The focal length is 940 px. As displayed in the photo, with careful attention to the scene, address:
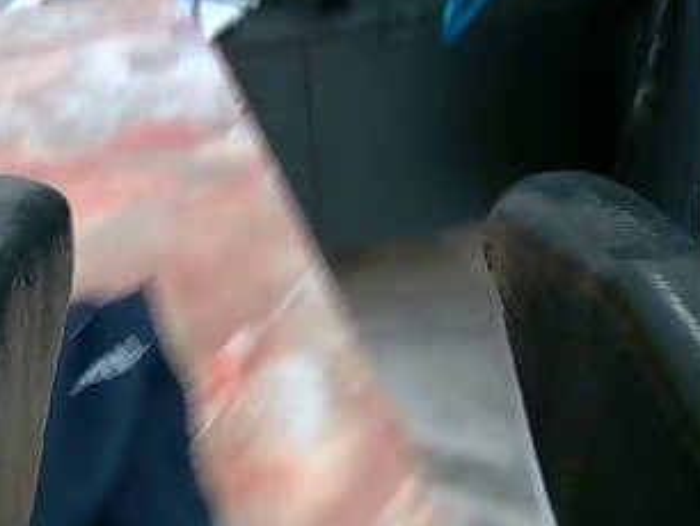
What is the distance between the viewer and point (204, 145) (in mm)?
519

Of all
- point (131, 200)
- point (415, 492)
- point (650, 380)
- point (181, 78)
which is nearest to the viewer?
point (650, 380)

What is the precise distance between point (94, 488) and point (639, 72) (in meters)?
0.850

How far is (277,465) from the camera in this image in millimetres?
315

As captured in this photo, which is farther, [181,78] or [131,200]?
[181,78]

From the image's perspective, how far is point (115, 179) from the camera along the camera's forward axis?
0.492 metres

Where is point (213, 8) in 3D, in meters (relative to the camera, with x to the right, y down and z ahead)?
(-0.166, -0.312, 1.103)

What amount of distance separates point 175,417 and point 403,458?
76 millimetres

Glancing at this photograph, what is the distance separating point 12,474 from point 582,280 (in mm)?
50

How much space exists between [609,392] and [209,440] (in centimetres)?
26.1

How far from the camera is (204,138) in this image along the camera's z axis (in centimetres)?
52.7

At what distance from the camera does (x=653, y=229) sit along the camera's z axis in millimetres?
87

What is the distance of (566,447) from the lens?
0.292ft

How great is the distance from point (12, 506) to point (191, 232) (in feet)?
1.217

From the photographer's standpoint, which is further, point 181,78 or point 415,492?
point 181,78

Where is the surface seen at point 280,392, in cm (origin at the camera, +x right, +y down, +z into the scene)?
(-2.6, 4.6, 34.3)

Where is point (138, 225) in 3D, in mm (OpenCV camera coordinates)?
(-104, -18, 450)

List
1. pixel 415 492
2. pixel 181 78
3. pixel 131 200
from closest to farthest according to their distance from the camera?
pixel 415 492
pixel 131 200
pixel 181 78

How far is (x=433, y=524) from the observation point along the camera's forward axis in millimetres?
294

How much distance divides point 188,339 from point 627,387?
0.309 metres

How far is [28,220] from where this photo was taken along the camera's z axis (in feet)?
0.278

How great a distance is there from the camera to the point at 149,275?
1.354 feet
